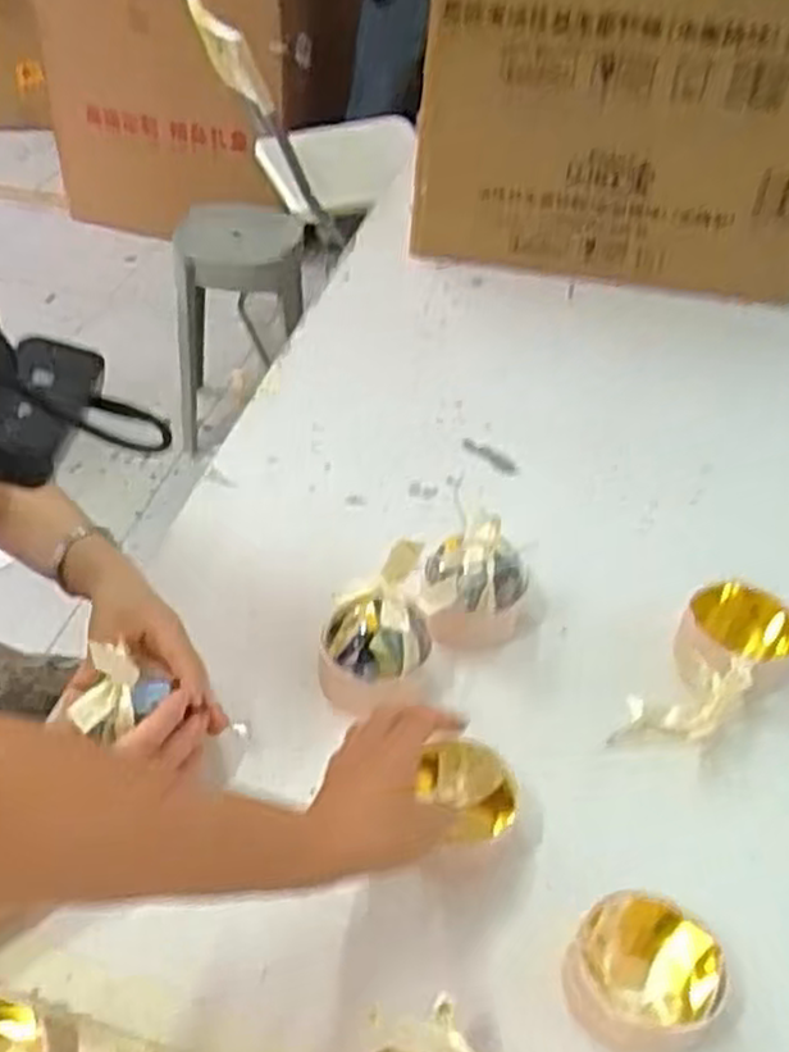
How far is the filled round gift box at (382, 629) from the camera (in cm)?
68.8
